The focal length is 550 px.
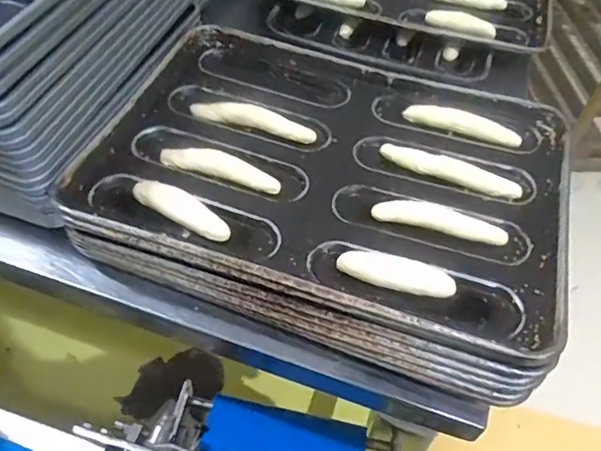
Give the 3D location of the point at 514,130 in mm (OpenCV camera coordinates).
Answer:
(274, -121, 707)

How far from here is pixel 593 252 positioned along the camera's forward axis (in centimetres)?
193.0

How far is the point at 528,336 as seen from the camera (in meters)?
0.513

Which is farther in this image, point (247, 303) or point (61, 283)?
point (61, 283)

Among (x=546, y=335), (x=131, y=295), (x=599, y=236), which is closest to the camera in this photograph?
(x=546, y=335)

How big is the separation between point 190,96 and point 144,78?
0.063 metres

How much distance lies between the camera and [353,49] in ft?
3.153

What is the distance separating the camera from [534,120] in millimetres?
720

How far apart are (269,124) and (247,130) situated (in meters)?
0.030

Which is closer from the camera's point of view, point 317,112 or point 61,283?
point 61,283

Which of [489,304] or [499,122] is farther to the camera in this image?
[499,122]

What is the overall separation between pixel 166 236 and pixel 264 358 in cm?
17.5

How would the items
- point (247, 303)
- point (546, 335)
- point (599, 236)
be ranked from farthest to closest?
1. point (599, 236)
2. point (247, 303)
3. point (546, 335)

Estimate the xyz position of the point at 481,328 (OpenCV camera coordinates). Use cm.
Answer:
(17.1, 9.6, 52.0)

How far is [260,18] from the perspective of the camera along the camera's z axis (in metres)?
1.016

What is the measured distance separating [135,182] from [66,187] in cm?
7.2

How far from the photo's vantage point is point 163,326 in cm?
62.4

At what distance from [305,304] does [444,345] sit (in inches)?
5.43

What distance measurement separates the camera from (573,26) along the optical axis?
2214 millimetres

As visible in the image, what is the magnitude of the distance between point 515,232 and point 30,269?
0.552 m

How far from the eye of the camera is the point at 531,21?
100.2 cm

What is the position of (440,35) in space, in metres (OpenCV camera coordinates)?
(0.236, -0.319, 0.930)

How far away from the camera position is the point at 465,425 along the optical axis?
56.6 cm
